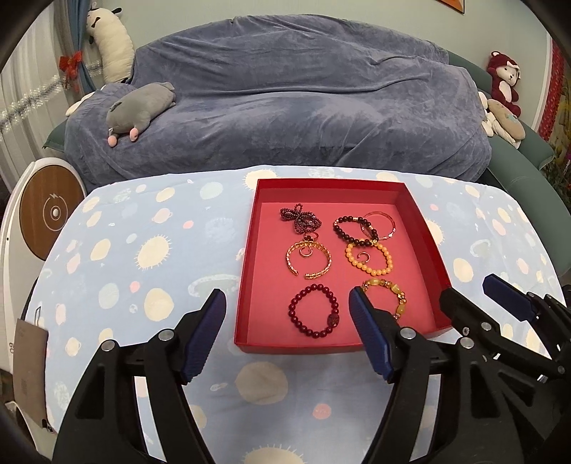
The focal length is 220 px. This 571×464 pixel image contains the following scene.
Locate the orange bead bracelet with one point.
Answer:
(369, 258)

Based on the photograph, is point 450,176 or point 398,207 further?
point 450,176

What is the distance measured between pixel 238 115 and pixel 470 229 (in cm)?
84.8

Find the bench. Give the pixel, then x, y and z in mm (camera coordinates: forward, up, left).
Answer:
(143,250), at (300, -30, 230)

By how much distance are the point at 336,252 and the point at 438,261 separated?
0.462 ft

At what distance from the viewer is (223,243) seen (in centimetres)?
30.9

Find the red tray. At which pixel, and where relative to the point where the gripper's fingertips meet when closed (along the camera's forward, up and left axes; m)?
(425, 246), offset (0.131, 0.014, -0.194)

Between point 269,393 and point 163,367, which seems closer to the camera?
point 163,367

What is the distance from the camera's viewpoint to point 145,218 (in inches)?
13.65

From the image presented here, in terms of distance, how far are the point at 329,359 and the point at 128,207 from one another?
45.2 centimetres

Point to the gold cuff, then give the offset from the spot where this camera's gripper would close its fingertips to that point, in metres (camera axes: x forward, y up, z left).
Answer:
(309,260), offset (0.157, -0.002, -0.031)

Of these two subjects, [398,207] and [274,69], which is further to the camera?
[274,69]

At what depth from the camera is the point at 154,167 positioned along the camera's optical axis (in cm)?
78.1

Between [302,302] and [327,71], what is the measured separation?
114.6 centimetres

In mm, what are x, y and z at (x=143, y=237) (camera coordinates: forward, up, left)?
(317, -10, 242)

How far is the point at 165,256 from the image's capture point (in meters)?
0.29

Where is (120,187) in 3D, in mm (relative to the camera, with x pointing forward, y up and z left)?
(421, 110, 410)

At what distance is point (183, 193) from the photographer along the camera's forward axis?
38.7 cm

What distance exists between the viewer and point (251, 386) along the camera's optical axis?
0.18 meters

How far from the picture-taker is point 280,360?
0.20 meters

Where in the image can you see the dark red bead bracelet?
(313, 309)

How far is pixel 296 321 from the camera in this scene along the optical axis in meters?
0.23
